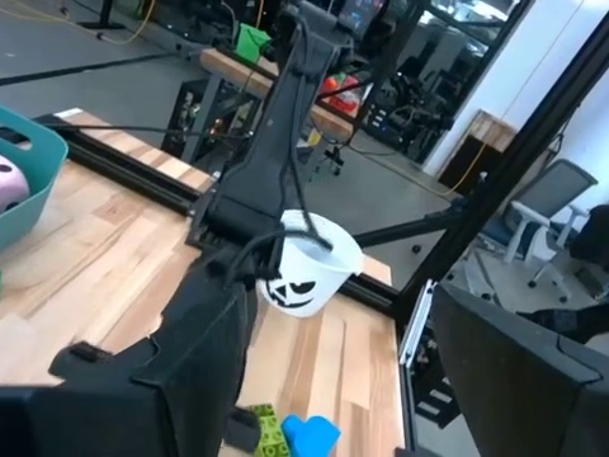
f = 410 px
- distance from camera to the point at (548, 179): 2.75 m.
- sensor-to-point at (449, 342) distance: 0.09 m.
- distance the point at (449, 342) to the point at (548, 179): 3.13 m.
